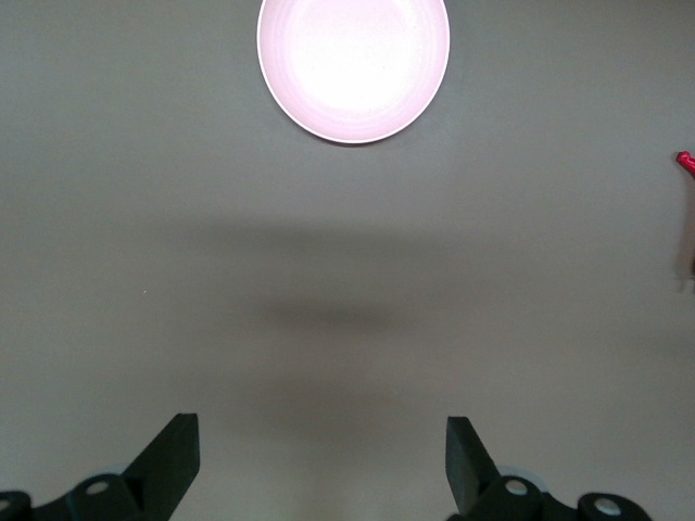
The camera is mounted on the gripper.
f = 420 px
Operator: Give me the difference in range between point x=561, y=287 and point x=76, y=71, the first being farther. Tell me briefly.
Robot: 7.0 centimeters behind.
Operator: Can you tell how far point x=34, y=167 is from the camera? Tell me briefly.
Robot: Looks like 47.3 centimeters.
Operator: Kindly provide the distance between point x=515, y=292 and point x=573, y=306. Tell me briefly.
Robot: 7.9 centimeters or so.
